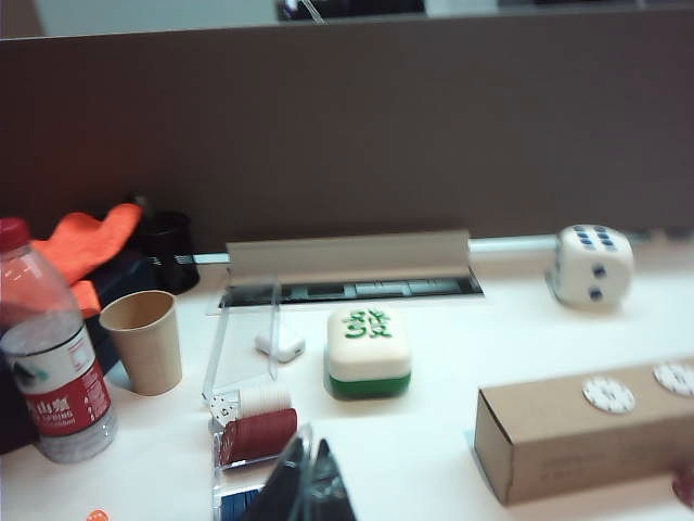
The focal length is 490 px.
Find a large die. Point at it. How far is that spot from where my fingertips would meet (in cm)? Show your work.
Where the fingertips would meet: pixel (308, 459), depth: about 9.5 cm
Large die: pixel (591, 274), depth: about 62.5 cm
Forward = object depth - fingertip depth = 62.5 - 9.5 = 53.0 cm
Right of the fingertips: about 30.7 cm
Down from the fingertips: about -2.2 cm
Total distance = sqrt(forward^2 + right^2 + down^2) = sqrt(53.0^2 + 30.7^2 + (-2.2)^2) = 61.3 cm
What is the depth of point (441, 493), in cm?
41.3
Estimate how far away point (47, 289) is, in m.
0.395
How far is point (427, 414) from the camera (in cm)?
49.1
